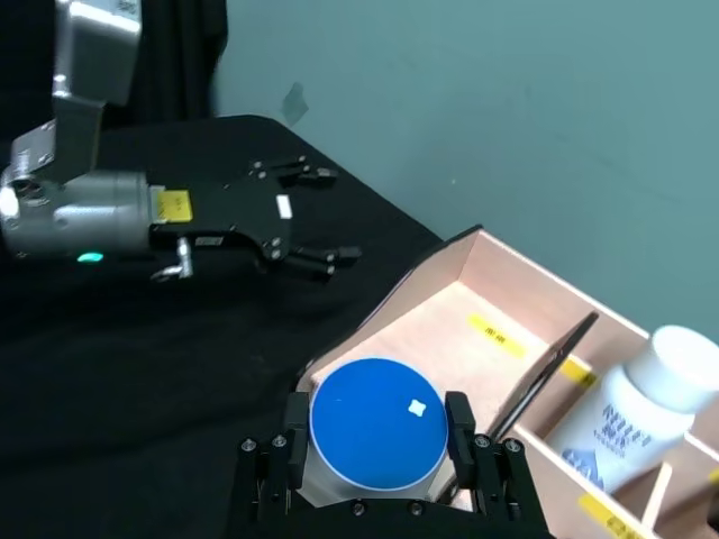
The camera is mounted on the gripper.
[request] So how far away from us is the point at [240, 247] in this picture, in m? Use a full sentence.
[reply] Along the camera's viewing axis, the point at [240, 247] is 0.324 m out.
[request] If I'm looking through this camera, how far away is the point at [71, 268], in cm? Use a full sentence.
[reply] Along the camera's viewing axis, the point at [71, 268] is 42.4 cm out.
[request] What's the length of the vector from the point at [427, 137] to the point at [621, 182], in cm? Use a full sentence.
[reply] The actual distance between the point at [427, 137] and the point at [621, 182] is close to 23.7 cm.
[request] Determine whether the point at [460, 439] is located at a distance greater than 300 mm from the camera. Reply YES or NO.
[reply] NO
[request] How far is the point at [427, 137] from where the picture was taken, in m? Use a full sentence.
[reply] The estimated depth of the point at [427, 137] from the camera is 0.568 m.
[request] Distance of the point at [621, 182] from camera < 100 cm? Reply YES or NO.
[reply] YES
